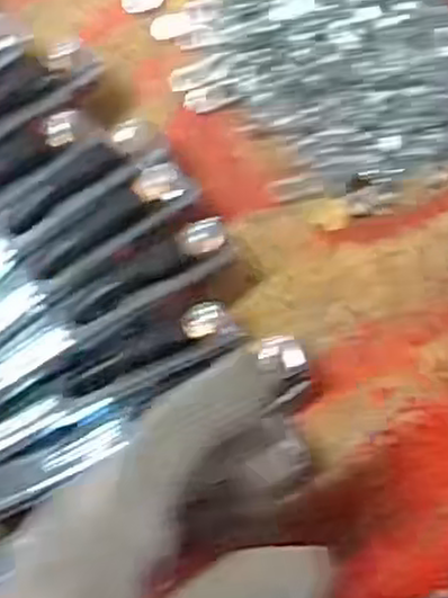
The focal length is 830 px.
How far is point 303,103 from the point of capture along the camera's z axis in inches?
15.81

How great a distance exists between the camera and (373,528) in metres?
0.415

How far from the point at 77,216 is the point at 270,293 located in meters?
0.105

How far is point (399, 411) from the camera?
41.8 centimetres

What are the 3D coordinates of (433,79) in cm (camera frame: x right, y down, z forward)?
(9.9, -10.4, 39.4)

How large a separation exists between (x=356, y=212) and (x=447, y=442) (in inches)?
4.80

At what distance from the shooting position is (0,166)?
0.379 m

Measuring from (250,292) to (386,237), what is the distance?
73 millimetres

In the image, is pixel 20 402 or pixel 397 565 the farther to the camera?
pixel 397 565

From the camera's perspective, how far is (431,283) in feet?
1.359

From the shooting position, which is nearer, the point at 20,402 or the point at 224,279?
the point at 20,402

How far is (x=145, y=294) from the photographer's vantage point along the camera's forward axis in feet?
1.257

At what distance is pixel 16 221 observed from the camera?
37.5 centimetres

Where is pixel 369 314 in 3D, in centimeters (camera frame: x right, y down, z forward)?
(7.2, 0.8, 41.8)

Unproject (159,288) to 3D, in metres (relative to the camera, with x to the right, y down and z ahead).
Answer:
(-0.030, -0.005, 0.385)

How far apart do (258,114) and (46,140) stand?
0.104 m

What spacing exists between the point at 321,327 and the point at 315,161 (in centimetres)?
8.2

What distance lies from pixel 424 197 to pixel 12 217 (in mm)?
199

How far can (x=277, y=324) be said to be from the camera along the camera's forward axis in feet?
1.364

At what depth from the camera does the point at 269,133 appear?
40.8cm
